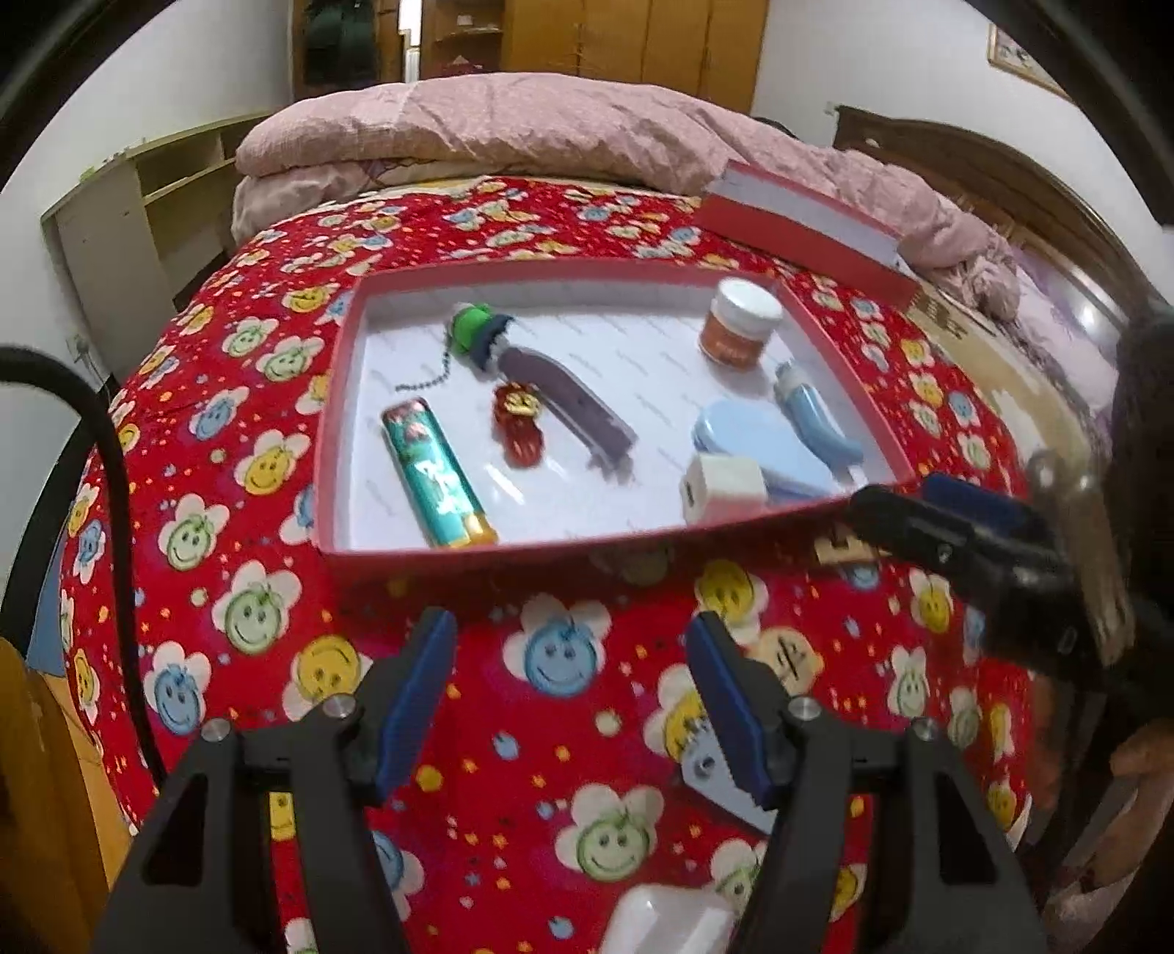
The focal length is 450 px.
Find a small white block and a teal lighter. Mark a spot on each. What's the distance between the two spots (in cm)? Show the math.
Small white block: pixel (719, 488), depth ≈ 17.3 cm
Teal lighter: pixel (450, 511), depth ≈ 16.8 cm
Gap across the image ≈ 10.6 cm
Depth gap = 17.3 − 16.8 = 0.5 cm
Distance = √(gap across the image² + depth gap²) = √(10.6² + 0.5²) = 10.6 cm
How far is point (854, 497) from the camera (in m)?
0.124
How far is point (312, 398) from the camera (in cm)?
20.5
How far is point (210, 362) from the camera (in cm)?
21.5
